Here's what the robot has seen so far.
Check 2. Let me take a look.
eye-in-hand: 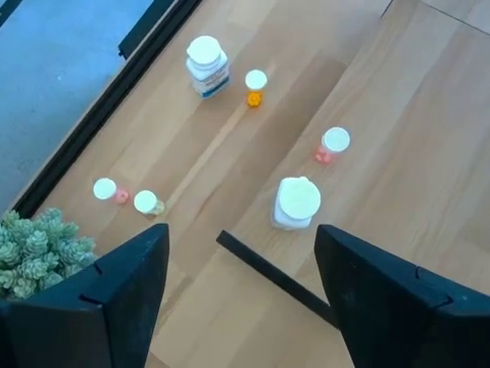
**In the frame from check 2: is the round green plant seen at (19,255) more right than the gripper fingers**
nope

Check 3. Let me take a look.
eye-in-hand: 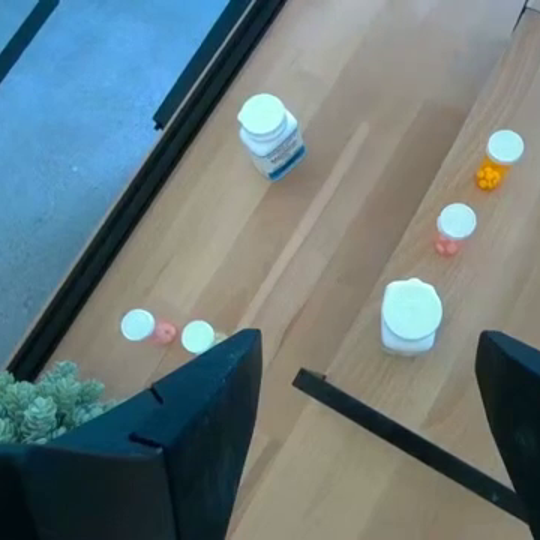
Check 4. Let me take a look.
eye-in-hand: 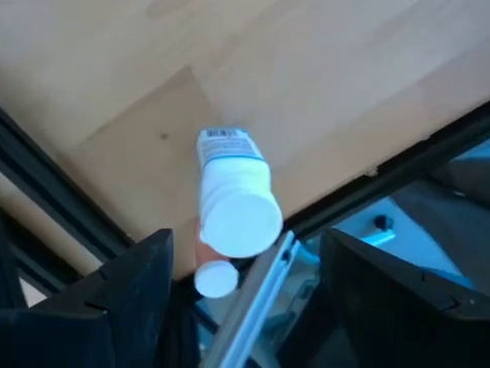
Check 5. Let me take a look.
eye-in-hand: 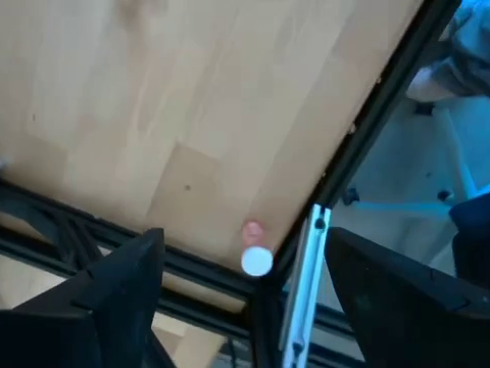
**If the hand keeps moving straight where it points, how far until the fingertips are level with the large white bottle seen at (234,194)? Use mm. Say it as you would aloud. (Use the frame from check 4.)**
fifty-one millimetres

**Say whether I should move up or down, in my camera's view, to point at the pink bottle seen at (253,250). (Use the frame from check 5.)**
down

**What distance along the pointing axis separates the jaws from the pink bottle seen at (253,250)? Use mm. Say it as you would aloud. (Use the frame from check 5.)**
one hundred fifty-eight millimetres

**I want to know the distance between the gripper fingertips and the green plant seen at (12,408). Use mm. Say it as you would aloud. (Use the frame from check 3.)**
three hundred thirty-eight millimetres

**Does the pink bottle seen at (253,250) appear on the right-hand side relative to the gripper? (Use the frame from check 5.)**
yep

